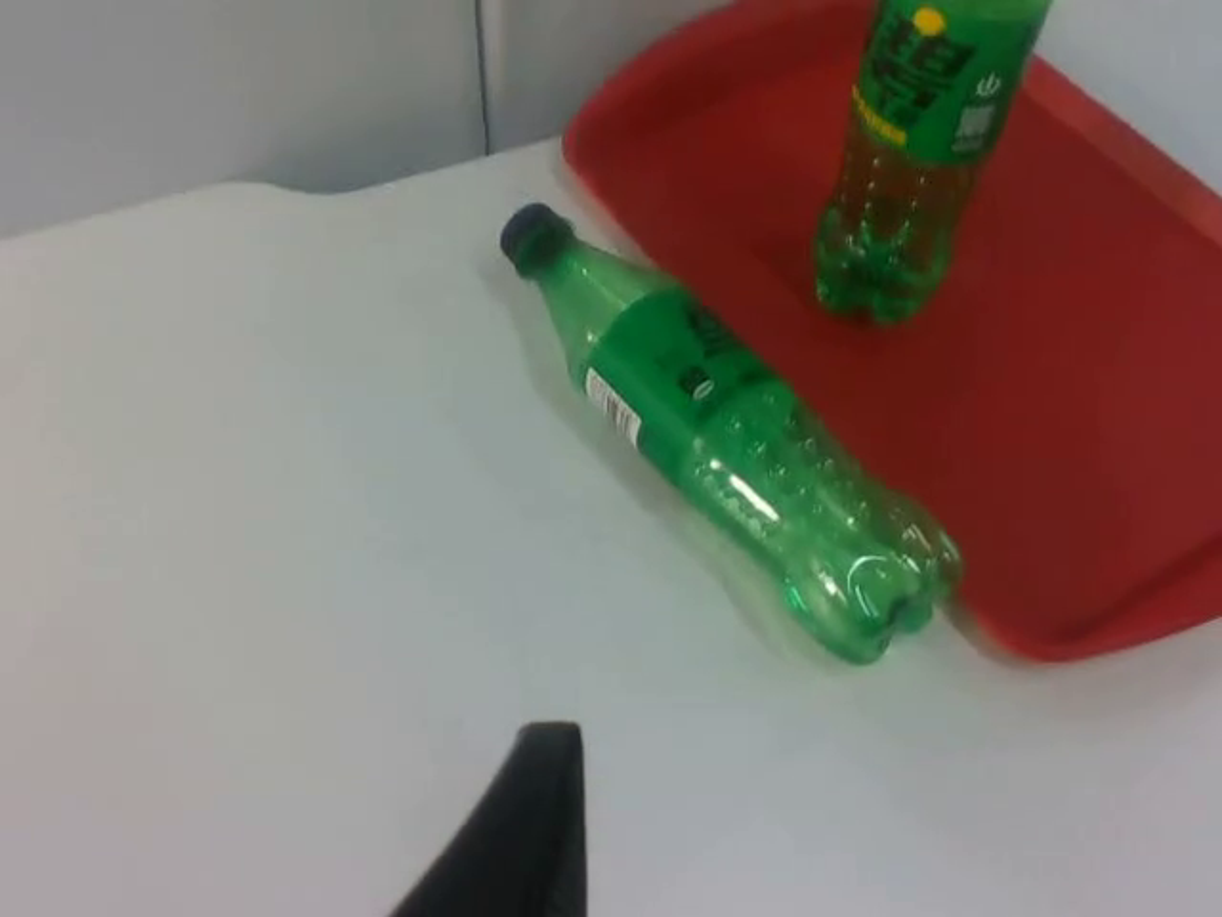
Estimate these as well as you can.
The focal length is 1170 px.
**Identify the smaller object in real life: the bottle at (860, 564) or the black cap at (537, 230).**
The black cap

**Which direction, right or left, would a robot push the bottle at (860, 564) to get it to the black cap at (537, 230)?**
Left

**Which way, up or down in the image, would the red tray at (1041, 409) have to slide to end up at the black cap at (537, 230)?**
Up

